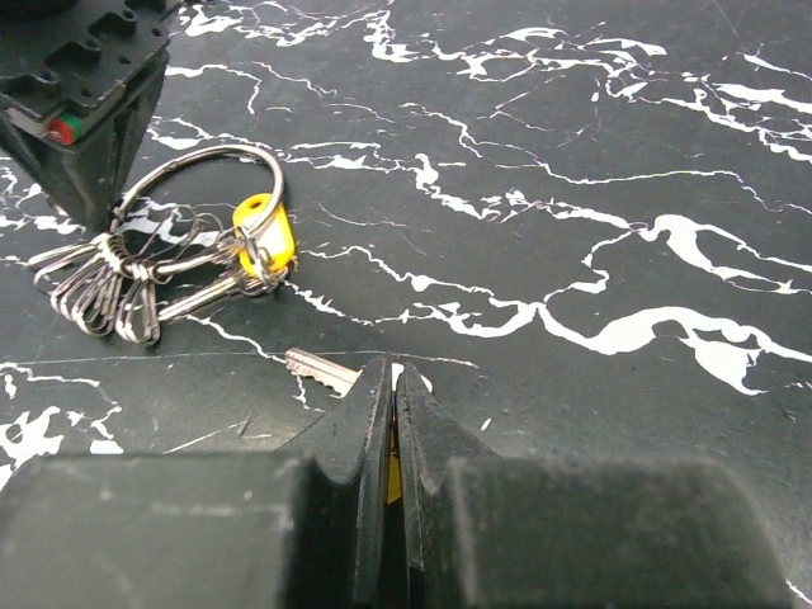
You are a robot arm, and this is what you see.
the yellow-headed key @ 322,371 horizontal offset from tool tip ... 2 cm left
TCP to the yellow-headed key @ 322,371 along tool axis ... 1 cm
